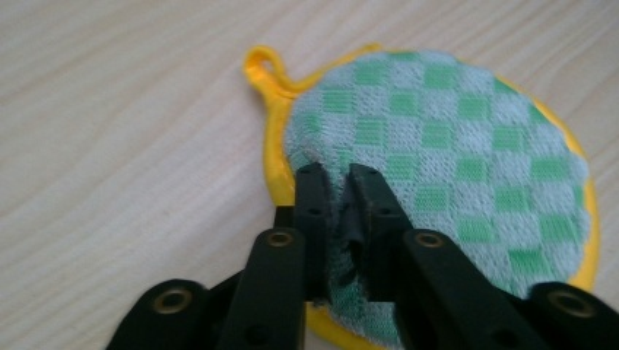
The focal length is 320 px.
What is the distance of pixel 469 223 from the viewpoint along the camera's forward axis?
10.4cm

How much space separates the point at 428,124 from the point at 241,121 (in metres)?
0.079

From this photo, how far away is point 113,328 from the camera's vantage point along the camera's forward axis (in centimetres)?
12.0

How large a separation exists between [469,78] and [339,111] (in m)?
0.051

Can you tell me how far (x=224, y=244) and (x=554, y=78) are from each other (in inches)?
6.70

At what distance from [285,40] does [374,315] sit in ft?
0.417

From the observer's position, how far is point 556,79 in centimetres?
15.0

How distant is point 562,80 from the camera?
150 millimetres

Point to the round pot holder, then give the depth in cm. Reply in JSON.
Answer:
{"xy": [453, 146], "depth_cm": 11.2}

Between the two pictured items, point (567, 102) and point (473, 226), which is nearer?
point (473, 226)

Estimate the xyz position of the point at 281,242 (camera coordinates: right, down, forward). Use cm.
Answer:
(-0.6, 1.5, 7.0)

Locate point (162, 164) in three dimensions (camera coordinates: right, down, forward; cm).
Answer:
(-6.3, -0.5, 13.6)

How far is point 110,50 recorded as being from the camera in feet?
0.494

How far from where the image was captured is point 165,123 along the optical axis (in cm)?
14.1

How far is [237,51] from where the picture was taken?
0.496 ft

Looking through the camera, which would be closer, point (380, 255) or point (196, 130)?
point (380, 255)

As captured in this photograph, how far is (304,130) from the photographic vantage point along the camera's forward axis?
117 mm

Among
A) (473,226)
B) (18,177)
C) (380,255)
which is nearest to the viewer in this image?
(380,255)
